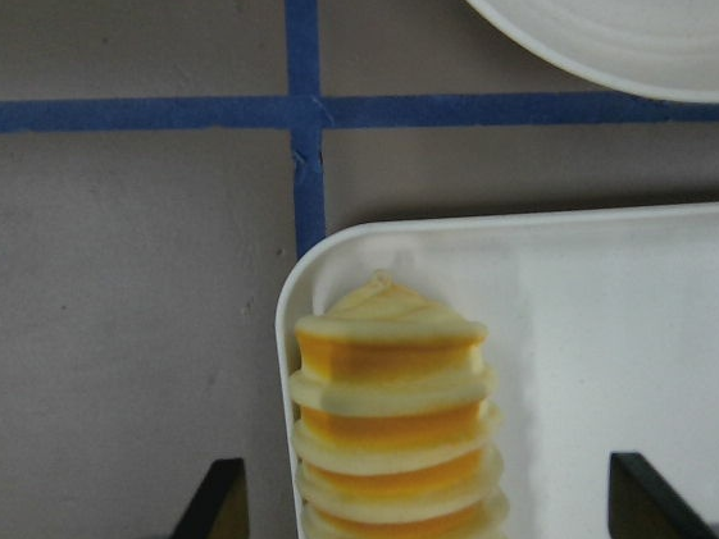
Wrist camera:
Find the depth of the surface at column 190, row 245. around 20.1 cm
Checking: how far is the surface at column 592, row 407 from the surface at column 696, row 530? around 10.2 cm
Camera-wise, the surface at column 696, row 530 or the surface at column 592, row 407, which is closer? the surface at column 696, row 530
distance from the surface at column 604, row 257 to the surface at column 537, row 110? around 5.4 cm
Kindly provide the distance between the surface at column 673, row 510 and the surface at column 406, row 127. around 12.7 cm
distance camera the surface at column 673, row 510 around 11.5 cm
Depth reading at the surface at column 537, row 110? around 18.6 cm
